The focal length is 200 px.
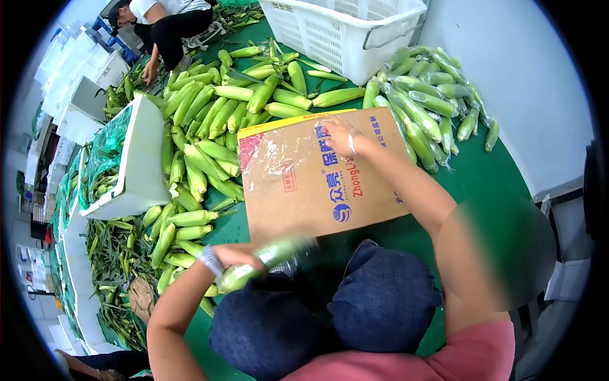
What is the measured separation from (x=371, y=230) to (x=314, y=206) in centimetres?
28.1

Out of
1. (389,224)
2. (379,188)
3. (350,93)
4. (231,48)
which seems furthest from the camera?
(231,48)

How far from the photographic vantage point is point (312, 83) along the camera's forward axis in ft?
2.498

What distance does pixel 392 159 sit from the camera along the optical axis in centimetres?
33.1

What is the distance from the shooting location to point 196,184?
63.8cm

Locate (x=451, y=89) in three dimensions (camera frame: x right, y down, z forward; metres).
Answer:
(0.593, -0.401, 0.524)

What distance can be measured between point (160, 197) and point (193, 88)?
48.7 centimetres

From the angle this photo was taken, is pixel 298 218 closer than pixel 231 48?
Yes

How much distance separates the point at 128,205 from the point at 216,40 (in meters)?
1.197

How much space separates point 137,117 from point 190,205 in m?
0.437

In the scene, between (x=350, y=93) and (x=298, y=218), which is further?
(x=350, y=93)

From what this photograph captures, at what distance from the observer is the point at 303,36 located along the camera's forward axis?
0.640m

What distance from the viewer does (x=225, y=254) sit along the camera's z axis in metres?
0.333

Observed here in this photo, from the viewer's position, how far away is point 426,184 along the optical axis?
27.8 cm

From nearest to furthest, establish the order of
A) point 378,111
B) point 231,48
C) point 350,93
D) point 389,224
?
point 378,111
point 389,224
point 350,93
point 231,48

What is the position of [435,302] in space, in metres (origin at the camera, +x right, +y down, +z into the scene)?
(0.149, 0.125, 0.153)

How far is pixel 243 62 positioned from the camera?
2.752 ft

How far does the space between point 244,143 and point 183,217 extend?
37.9 centimetres

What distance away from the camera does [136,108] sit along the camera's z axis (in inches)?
20.82

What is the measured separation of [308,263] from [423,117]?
2.004 ft

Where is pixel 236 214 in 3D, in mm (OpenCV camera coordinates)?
(-241, 88, 684)

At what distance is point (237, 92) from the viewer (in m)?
0.718
